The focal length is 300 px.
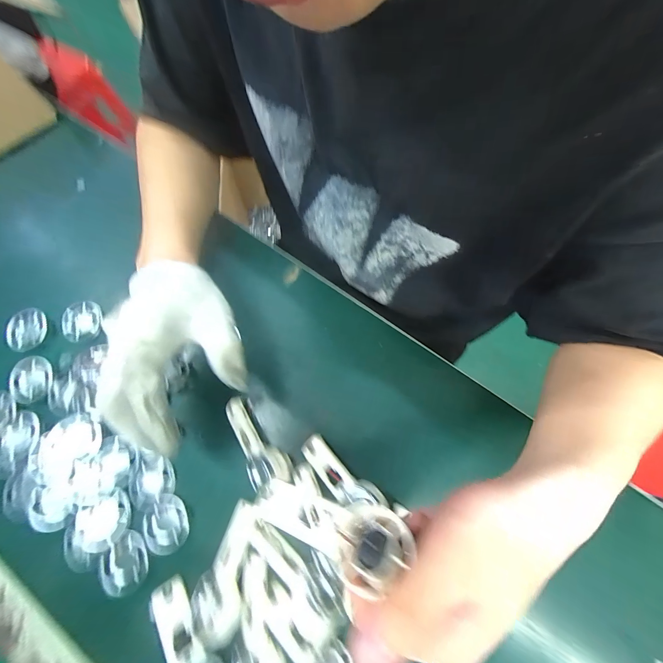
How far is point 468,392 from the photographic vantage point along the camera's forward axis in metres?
0.320

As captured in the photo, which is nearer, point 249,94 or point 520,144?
point 520,144

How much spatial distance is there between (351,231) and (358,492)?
244 millimetres

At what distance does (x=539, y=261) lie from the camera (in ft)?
0.723

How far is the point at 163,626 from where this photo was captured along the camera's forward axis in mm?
233

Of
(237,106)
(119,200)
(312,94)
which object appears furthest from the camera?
(119,200)

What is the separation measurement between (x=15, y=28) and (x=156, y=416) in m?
1.166

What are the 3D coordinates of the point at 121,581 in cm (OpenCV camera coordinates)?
(-17.6, 21.0, 25.0)

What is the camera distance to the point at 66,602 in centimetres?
29.7

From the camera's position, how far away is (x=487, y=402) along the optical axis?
31.4cm

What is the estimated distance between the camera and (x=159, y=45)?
0.883ft

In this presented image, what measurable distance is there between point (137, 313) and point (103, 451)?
149mm

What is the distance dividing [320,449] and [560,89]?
0.952 feet

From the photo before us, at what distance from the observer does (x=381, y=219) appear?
29.4 cm

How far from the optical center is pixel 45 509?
10.31 inches

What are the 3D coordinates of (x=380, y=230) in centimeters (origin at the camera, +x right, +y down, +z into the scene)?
(4.9, -10.3, 30.2)

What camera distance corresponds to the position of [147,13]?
0.833 feet

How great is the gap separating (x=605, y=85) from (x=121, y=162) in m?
0.858

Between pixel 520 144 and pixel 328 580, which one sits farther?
pixel 328 580

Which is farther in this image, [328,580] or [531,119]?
[328,580]

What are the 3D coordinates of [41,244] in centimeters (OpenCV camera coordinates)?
(-40.4, -12.2, 41.5)

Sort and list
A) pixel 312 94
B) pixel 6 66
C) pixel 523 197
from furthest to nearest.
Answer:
pixel 6 66 > pixel 312 94 > pixel 523 197

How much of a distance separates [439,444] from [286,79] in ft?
1.159
